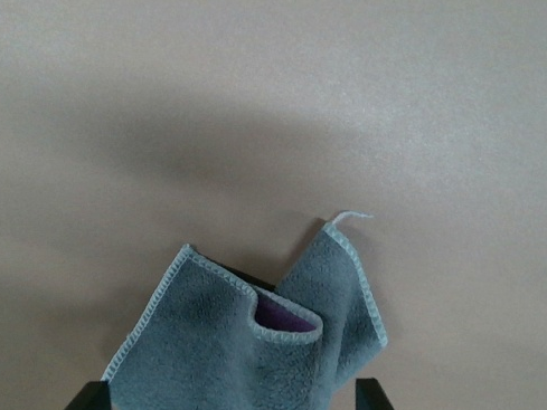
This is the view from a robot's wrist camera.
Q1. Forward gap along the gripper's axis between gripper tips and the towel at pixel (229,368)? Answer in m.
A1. Approximately 0.05 m.

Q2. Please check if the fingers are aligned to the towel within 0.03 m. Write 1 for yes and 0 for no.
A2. 1

